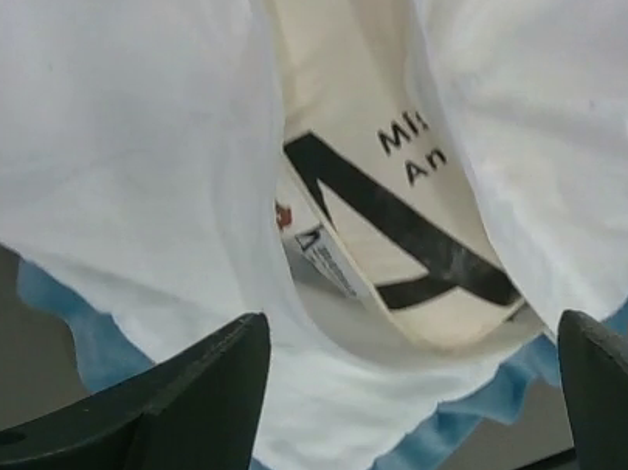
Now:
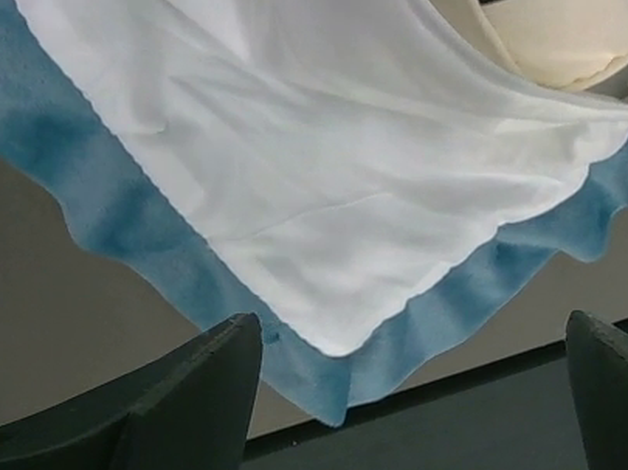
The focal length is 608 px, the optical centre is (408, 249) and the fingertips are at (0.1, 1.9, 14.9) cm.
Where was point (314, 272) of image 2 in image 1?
[304, 447]
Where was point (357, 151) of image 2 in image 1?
[330, 366]
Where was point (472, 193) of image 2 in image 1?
[414, 386]
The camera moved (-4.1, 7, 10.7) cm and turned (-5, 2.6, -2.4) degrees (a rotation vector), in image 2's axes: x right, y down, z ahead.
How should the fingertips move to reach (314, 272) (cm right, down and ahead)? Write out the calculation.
Same point in image 1: (304, 447)
Lens distortion: small
Corrected for the turn = (304, 447) rotated by (5, -2.6, 2.4) degrees = (271, 386)
Parallax in y = 386 - 272 = 114 px
Pixels from centre = 386 - 249 = 137 px
Depth = (focal length · move down - pixels from centre · move ahead) / parallax = (608 · 7 - 137 · 10.7) / 114 = (4256 - 1465.9) / 114 = 2790.1 / 114 = 24.5 cm
Right of the camera = (x - centre x) · depth / focal length = (314 - 408) · 24.5 / 608 = -3.8 cm
Down from the camera = (y - centre y) · depth / focal length = (272 - 249) · 24.5 / 608 = 0.9 cm
Offset = (right, down, depth) - fingertips = (-3.8, 0.9, 24.5) - (0.1, 1.9, 14.9) = (-3.9, -1.0, 9.6) cm
Between the fingers? no
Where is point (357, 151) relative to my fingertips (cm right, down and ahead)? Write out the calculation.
Same point in image 1: (330, 366)
Lens distortion: small
Corrected for the turn = (330, 366) rotated by (5, -2.6, 2.4) degrees = (299, 308)
Parallax in y = 308 - 151 = 157 px
Pixels from centre = 308 - 249 = 59 px
Depth = (focal length · move down - pixels from centre · move ahead) / parallax = (608 · 7 - 59 · 10.7) / 157 = (4256 - 631.3) / 157 = 3624.7 / 157 = 23.1 cm
Right of the camera = (x - centre x) · depth / focal length = (357 - 408) · 23.1 / 608 = -1.9 cm
Down from the camera = (y - centre y) · depth / focal length = (151 - 249) · 23.1 / 608 = -3.7 cm
Offset = (right, down, depth) - fingertips = (-1.9, -3.7, 23.1) - (0.1, 1.9, 14.9) = (-2.0, -5.6, 8.2) cm
Between the fingers? no
